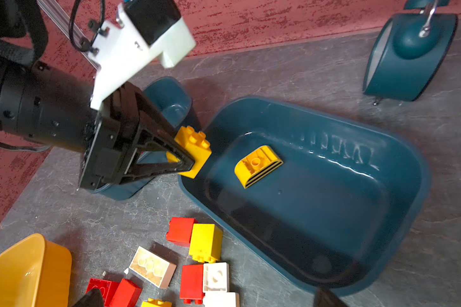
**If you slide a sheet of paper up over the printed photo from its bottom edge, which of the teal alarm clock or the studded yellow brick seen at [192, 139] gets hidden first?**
the studded yellow brick

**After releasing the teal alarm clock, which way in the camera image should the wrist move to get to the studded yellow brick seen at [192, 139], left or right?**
left

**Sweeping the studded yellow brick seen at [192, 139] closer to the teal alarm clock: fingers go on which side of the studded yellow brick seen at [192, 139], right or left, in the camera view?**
left

